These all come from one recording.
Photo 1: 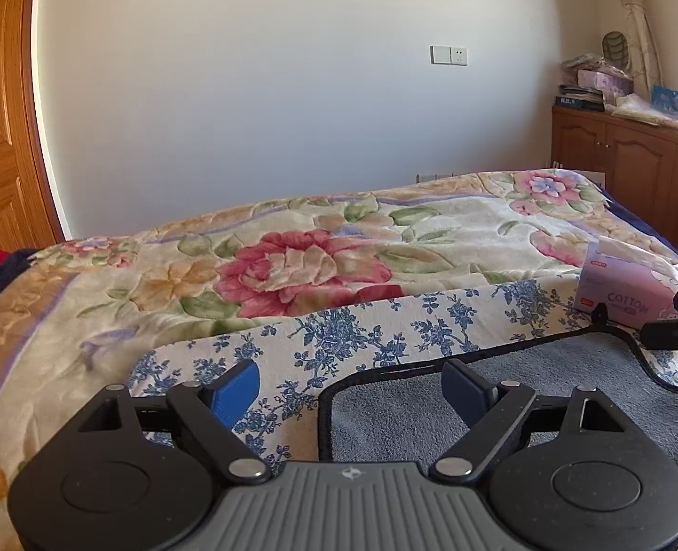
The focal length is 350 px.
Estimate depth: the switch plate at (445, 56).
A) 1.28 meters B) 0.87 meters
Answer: A) 1.28 meters
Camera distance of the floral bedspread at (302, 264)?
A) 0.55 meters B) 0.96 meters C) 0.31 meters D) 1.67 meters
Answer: A) 0.55 meters
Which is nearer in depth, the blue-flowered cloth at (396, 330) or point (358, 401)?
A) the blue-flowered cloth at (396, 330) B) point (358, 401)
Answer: B) point (358, 401)
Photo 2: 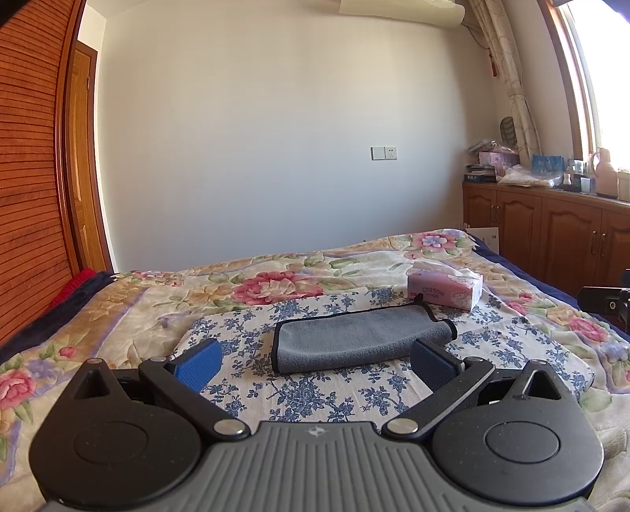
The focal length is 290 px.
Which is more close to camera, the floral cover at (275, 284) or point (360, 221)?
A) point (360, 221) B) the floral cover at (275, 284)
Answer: B) the floral cover at (275, 284)
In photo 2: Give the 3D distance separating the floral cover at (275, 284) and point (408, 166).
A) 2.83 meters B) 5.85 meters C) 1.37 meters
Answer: C) 1.37 meters
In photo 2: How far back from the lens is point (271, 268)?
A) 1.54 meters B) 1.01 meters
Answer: B) 1.01 meters
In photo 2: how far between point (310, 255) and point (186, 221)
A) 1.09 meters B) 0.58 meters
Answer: A) 1.09 meters
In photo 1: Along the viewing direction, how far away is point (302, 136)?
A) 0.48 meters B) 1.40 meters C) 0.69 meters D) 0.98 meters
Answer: B) 1.40 meters
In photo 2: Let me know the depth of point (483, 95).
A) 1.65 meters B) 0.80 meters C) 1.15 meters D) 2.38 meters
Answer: A) 1.65 meters
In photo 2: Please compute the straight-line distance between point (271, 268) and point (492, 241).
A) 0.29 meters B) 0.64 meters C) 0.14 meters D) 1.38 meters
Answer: D) 1.38 meters
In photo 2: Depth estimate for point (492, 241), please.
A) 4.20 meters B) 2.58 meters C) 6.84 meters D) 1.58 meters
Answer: D) 1.58 meters
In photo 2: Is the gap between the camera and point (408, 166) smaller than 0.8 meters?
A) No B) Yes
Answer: A) No
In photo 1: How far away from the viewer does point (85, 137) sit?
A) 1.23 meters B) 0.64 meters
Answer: A) 1.23 meters
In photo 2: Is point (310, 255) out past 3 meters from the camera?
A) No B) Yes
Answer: A) No
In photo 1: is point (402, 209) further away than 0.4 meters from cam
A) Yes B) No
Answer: A) Yes
